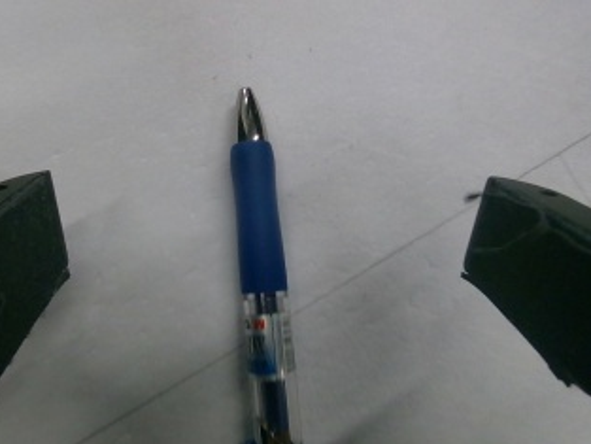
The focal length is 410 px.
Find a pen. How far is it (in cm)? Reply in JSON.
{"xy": [261, 259], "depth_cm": 10.3}
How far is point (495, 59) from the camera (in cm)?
12.7
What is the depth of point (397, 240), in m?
0.116
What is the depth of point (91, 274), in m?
0.107
